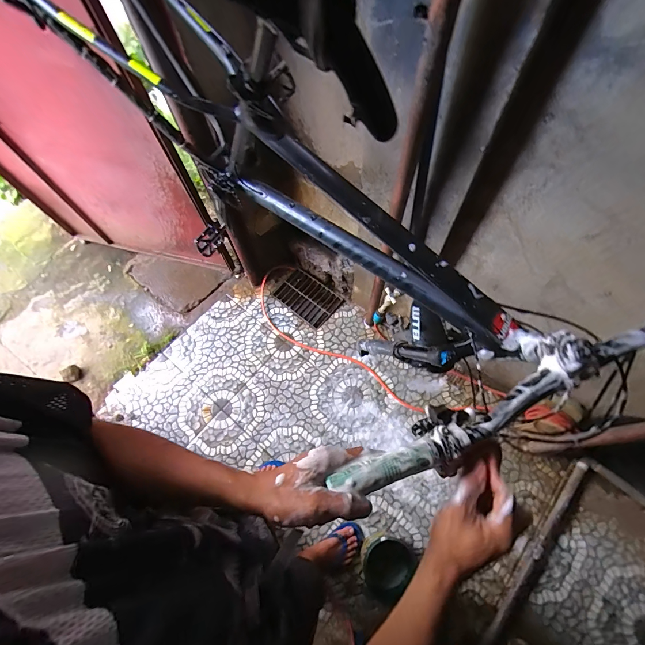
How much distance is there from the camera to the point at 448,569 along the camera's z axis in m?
0.362

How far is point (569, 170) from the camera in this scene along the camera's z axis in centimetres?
65.8

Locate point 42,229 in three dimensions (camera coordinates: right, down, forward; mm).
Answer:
(-1508, -500, 1811)

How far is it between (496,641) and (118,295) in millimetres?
2061

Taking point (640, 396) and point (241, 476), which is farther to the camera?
point (640, 396)

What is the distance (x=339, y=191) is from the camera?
21.46 inches

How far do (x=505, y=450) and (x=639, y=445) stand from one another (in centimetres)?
40.1

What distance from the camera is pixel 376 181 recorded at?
3.019ft

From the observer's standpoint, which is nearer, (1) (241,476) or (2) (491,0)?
(1) (241,476)

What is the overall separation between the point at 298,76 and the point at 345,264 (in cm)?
70.8

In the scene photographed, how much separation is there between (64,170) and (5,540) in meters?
1.568

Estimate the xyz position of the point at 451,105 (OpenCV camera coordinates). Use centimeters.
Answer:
(24.8, -41.9, 64.8)

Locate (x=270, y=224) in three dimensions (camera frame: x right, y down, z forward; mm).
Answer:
(-218, -410, 1405)

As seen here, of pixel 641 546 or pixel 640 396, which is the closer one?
pixel 640 396

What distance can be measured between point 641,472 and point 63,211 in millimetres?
2560

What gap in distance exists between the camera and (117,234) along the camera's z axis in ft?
5.404

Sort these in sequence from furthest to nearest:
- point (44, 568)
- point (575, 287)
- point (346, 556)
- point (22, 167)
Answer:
point (22, 167) > point (346, 556) > point (575, 287) > point (44, 568)

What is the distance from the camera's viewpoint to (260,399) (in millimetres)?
1459

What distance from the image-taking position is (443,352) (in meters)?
0.650

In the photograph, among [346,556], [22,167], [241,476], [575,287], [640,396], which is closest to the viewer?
[241,476]

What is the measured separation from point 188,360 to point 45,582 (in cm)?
143.1

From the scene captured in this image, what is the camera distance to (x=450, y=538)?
37.2 centimetres

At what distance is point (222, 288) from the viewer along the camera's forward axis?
169.1 cm
